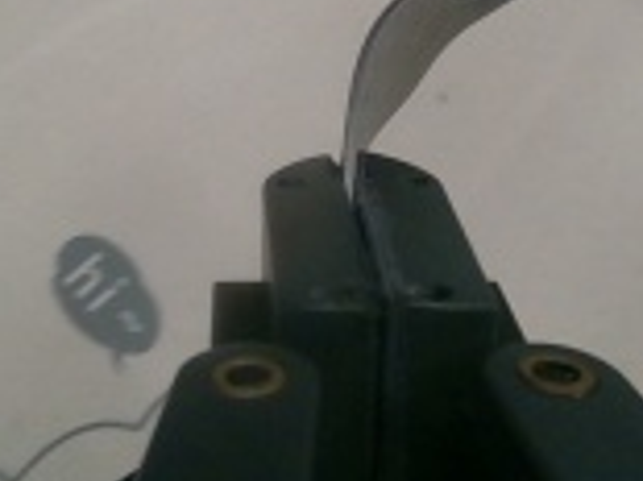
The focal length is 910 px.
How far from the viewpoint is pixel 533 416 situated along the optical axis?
7.1 centimetres

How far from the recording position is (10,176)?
0.211 meters

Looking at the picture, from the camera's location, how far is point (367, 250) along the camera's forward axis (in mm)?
94

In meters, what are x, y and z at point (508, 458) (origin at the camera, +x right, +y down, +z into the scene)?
(0.014, 0.016, 0.070)

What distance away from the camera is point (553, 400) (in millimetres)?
73

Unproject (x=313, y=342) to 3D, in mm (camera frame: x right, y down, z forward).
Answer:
(-1, 9, 83)

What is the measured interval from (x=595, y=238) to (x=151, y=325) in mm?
101

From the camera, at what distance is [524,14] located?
9.12 inches

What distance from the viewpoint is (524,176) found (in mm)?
213

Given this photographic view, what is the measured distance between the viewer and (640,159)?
0.705 feet

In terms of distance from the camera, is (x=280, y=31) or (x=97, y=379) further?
(x=280, y=31)

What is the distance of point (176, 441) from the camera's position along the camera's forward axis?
0.067 meters

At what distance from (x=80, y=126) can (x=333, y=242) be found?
13.9cm

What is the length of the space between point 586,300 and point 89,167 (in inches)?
4.62

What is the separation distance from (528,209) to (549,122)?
2.4cm

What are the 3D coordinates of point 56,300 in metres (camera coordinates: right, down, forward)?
(-0.059, 0.013, 0.199)

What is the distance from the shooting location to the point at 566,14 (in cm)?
23.2

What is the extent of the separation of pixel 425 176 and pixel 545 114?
10.9 cm

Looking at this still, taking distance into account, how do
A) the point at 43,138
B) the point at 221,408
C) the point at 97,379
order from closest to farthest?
the point at 221,408, the point at 97,379, the point at 43,138

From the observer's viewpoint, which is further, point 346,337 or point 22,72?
point 22,72

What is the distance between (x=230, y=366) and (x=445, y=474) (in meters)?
0.023

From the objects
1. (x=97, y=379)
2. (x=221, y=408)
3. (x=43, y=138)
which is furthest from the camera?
(x=43, y=138)

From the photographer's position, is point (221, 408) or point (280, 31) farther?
point (280, 31)
